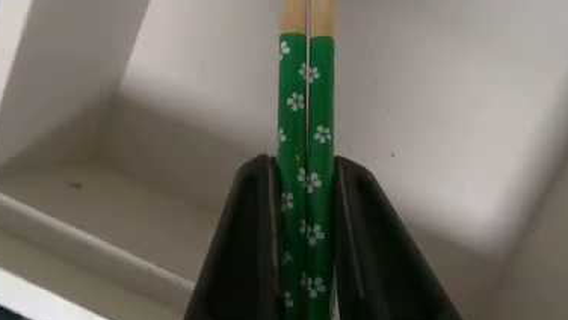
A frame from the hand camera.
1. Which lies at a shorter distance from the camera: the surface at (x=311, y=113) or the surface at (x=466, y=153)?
the surface at (x=311, y=113)
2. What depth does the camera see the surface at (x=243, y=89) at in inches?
around 14.7 inches
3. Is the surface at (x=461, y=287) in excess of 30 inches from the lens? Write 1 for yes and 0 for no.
0
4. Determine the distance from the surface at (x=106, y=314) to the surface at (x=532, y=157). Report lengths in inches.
around 12.2 inches
